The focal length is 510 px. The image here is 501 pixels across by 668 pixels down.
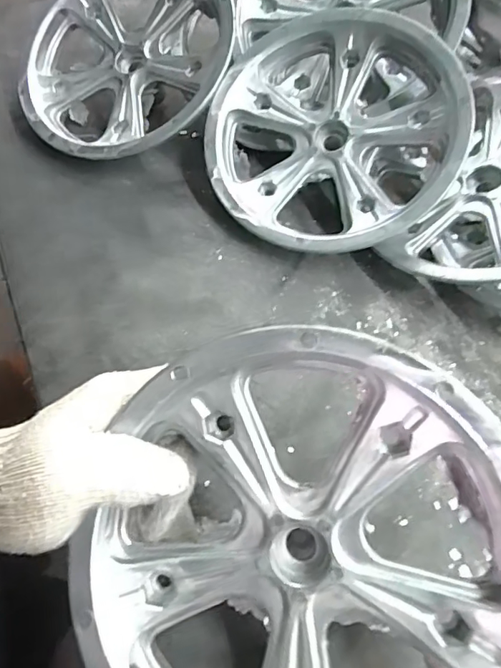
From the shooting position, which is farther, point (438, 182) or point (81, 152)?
point (81, 152)

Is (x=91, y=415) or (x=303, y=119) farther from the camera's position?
(x=303, y=119)

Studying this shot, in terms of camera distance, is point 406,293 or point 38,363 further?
point 406,293

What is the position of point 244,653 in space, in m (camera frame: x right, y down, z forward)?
(-0.004, 0.167, 0.281)

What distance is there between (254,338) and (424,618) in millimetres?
153

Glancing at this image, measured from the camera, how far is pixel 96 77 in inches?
18.35

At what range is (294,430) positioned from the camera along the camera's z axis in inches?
13.82

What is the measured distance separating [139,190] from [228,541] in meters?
0.314

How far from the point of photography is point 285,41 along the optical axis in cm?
43.1

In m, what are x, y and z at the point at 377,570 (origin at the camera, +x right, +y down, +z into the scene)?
(0.061, 0.113, 0.257)

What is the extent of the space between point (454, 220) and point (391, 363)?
0.789ft

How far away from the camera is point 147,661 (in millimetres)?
261

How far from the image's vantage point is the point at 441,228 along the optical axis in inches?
16.75

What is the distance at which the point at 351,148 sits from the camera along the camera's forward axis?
0.425 metres

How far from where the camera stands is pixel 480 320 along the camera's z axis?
1.357 feet

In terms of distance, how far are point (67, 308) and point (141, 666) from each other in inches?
9.10

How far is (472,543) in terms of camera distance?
1.075 ft

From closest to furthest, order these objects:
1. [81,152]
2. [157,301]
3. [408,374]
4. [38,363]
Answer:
[408,374] < [38,363] < [157,301] < [81,152]

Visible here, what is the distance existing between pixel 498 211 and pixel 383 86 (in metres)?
0.158

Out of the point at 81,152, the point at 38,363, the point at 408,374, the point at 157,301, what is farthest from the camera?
the point at 81,152

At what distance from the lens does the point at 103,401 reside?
0.257 m

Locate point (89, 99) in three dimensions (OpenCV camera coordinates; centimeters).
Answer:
(-15.8, -23.0, 47.4)

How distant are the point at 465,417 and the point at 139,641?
0.191 meters
